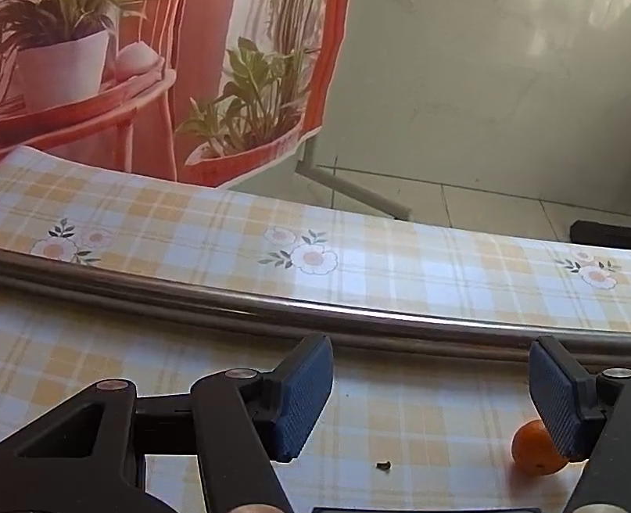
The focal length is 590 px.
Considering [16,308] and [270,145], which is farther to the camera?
[270,145]

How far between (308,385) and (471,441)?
0.27 meters

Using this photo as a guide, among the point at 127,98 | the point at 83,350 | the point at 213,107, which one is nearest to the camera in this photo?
the point at 83,350

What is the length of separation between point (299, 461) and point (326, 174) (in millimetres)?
1163

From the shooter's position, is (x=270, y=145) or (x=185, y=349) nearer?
(x=185, y=349)

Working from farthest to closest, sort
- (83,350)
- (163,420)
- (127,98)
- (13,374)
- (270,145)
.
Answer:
(270,145), (127,98), (83,350), (13,374), (163,420)

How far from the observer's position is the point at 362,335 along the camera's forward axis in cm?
39.2

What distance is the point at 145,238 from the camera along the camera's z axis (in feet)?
1.53

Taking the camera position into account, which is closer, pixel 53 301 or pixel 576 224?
pixel 53 301

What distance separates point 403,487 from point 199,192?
0.33 m

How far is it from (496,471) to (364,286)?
7.17 inches

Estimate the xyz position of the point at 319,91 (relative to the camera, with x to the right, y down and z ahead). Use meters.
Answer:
(0.003, -0.358, 1.245)

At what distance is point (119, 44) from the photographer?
0.71m

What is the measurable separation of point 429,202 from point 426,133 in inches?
7.19

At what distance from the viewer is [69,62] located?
2.139 ft

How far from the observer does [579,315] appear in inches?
18.07

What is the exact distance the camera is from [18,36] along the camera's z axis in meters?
0.57

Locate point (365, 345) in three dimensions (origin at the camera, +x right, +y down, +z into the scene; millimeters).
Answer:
(33, 60, 393)

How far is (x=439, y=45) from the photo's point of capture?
133.9cm

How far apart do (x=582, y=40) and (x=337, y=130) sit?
2.233ft

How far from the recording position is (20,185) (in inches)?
19.60

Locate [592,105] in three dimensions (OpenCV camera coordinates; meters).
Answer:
(0.736, -0.405, 1.409)

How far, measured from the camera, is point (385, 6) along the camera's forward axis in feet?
4.22
